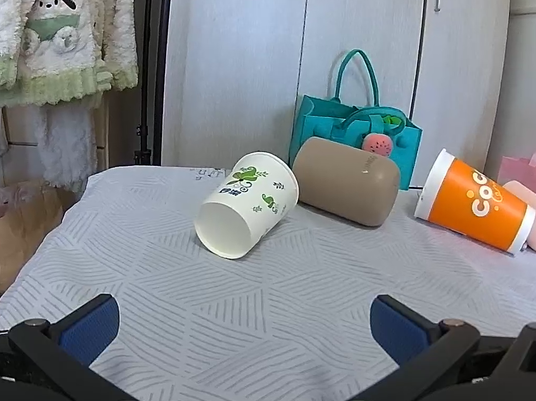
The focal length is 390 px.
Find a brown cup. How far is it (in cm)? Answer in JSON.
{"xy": [347, 182], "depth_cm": 38.2}
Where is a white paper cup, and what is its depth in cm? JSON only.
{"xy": [260, 191], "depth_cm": 31.5}
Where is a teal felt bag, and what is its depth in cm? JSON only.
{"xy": [333, 120], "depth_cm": 82.7}
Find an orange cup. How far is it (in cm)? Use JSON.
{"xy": [459, 198], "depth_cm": 38.2}
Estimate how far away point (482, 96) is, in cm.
104.9
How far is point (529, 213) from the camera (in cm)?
34.7
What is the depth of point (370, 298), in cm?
28.0
